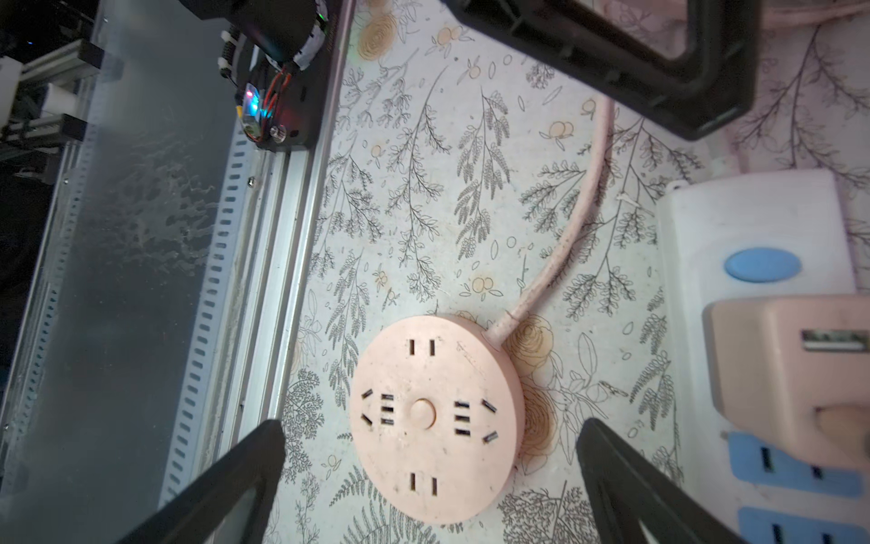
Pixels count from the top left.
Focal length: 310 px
**Question:** Suppose someone rolled the strip directly at the round pink socket. Would it head toward the right or left of the photo?
**Answer:** Left

**Question:** If you number the objects in this photo along a horizontal line so that the round pink socket gets a smaller number than the strip, do you start counting from the right or left?
**Answer:** Left

**Question:** Is the right half of the image free of the plug?
**Answer:** No

**Question:** If the robot collected items in top-down order as shown in the photo, which of the round pink socket or the strip would be collected earlier?
**Answer:** The strip

**Question:** Which way, right or left, should a helper shove the plug, as seen by the camera, so the gap between it and the gripper shrinks?
**Answer:** Left

**Question:** If a torch held at the camera lights two identical objects, which ends up lit more weakly, the plug or the round pink socket?
**Answer:** The round pink socket

